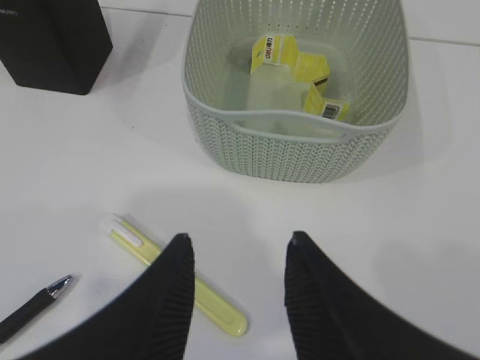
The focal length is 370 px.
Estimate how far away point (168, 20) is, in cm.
41.7
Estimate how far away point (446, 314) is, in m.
0.250
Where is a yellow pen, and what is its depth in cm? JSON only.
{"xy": [215, 307], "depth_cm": 24.5}
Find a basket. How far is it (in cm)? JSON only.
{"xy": [361, 34], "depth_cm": 36.3}
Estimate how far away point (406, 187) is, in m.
0.304
